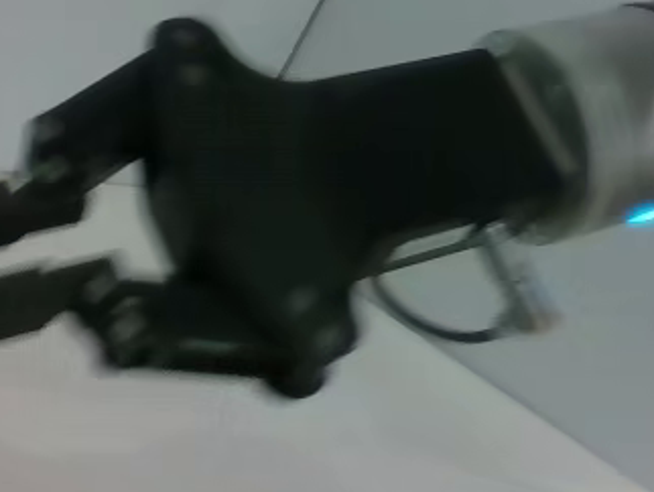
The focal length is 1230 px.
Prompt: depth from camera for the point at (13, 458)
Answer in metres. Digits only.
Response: 0.428

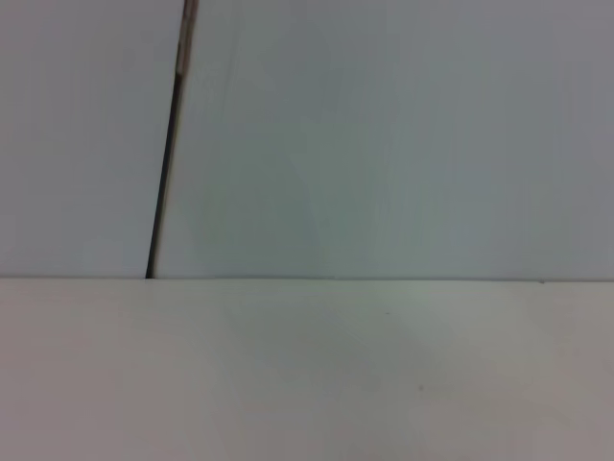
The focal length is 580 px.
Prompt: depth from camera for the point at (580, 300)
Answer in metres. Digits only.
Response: 0.372

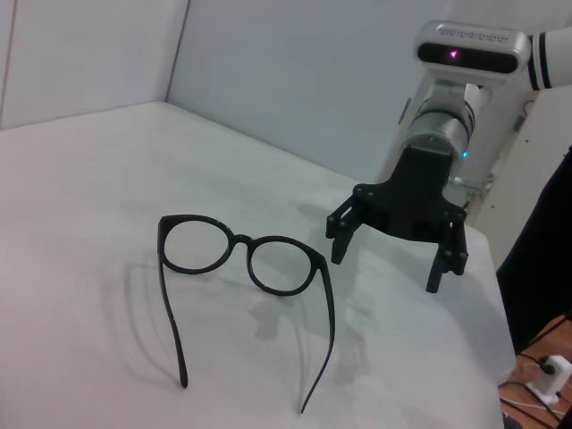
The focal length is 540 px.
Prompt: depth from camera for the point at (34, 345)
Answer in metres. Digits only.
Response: 0.340

